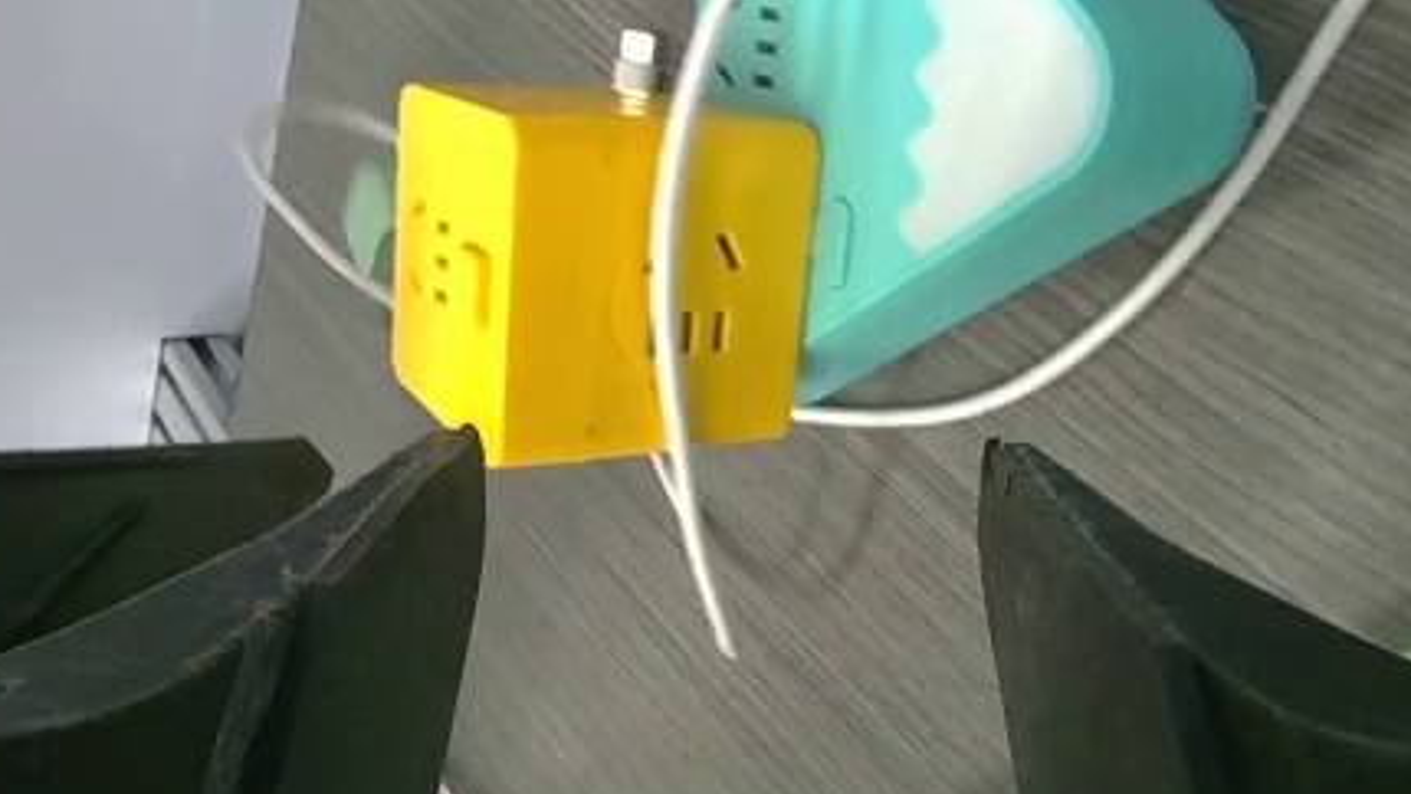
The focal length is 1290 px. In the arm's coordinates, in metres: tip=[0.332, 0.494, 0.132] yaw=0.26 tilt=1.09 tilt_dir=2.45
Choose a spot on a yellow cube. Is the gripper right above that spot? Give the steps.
Yellow cube: at (526, 182)
Going straight down, the gripper lands at: (1190, 389)
Gap right in the image ≈ -0.060 m
Gap up in the image ≈ 0.035 m
Image right, in the arm's axes = (cos(yaw), sin(yaw)) = (cos(0.26), sin(0.26)) = (0.966, 0.257)
Image up, in the arm's axes = (-sin(yaw), cos(yaw)) = (-0.257, 0.966)
Move = gap right · image right + gap up · image up = -0.060 · (0.966, 0.257) + 0.035 · (-0.257, 0.966) = (-0.067, 0.018) m
Target = tip + move = (0.332, 0.494) + (-0.067, 0.018) = (0.265, 0.512) m
Length of the move = √((-0.067)² + 0.018²) = 0.069 m
Lined up (within 0.02 m)? 0.069 ≥ 0.02, so no
